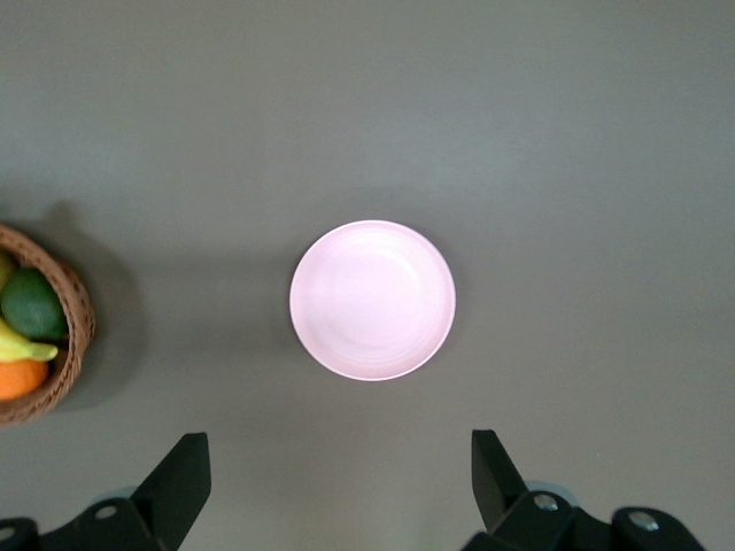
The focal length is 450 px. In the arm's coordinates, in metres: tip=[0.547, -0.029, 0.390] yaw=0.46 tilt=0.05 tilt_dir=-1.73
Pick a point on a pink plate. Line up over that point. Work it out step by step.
Pink plate: at (373, 299)
Where the gripper would land: (367, 277)
Gap right in the picture ≈ 0.008 m
Gap up in the picture ≈ -0.027 m
Picture right, in the arm's axes = (cos(yaw), sin(yaw)) = (cos(0.46), sin(0.46)) = (0.896, 0.444)
Picture up, in the arm's axes = (-sin(yaw), cos(yaw)) = (-0.444, 0.896)
Move = gap right · picture right + gap up · picture up = 0.008 · (0.896, 0.444) + (-0.027) · (-0.444, 0.896) = (0.019, -0.021) m
New position = tip + move = (0.547, -0.029) + (0.019, -0.021) = (0.566, -0.050) m
Distance to move = √(0.019² + (-0.021)²) = 0.028 m
Lined up already (within 0.02 m)? 0.028 ≥ 0.02, so no
